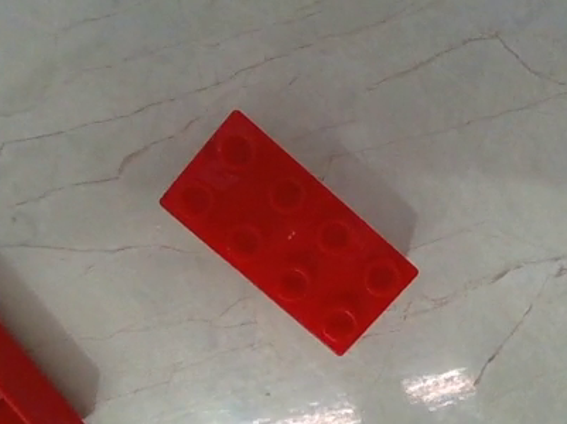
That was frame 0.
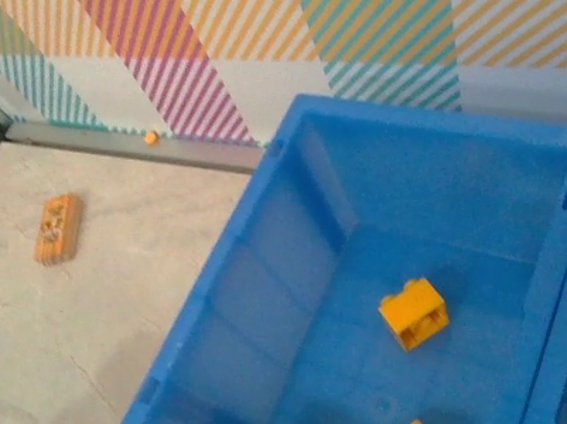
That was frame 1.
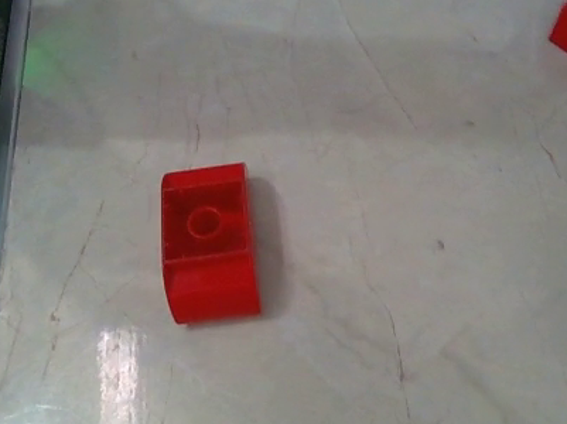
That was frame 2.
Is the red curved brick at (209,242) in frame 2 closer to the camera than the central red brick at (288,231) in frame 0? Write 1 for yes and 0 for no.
0
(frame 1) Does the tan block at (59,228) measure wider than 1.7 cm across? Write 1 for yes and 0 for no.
1
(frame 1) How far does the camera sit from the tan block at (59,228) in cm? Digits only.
46.0
